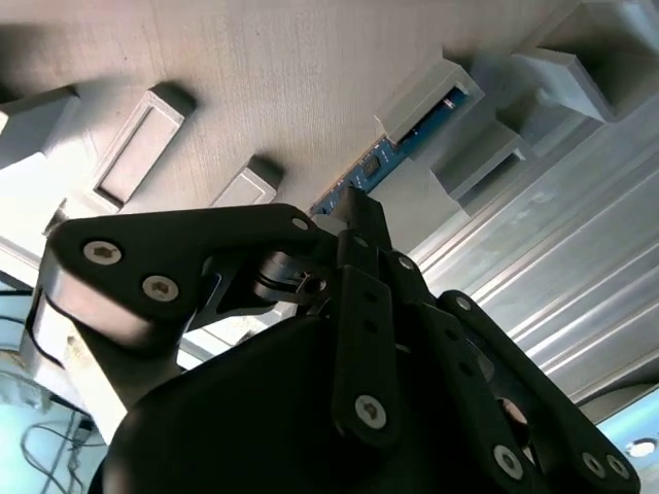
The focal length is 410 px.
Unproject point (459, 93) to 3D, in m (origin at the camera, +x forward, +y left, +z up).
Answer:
(0.146, -0.047, 0.054)

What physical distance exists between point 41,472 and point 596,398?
1.63m

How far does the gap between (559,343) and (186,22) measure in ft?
0.86

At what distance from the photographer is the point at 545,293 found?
8.98 inches

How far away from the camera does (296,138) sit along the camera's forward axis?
17.7cm

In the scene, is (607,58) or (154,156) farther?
(154,156)

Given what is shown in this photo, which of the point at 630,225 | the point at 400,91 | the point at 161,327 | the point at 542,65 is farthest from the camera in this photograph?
the point at 630,225

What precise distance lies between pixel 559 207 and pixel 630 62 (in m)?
0.08

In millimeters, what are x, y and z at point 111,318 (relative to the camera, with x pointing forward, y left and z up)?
(73, 39, -13)

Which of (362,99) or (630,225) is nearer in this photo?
(362,99)

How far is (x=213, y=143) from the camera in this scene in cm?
17.8

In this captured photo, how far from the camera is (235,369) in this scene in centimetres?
7.1

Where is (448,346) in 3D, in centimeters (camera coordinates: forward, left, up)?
(9.0, -2.7, -2.3)

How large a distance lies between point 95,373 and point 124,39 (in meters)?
0.14

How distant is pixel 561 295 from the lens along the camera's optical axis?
0.23m

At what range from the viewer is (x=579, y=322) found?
239 millimetres

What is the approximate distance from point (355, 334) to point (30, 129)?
0.496 ft

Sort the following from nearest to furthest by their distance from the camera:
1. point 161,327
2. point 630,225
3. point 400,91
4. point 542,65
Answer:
1. point 161,327
2. point 542,65
3. point 400,91
4. point 630,225

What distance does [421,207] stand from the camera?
19.5 cm

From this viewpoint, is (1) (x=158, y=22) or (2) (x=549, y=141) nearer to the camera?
(1) (x=158, y=22)

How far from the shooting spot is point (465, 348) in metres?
0.09

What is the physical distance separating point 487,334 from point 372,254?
39mm

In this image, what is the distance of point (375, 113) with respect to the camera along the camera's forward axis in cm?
17.2
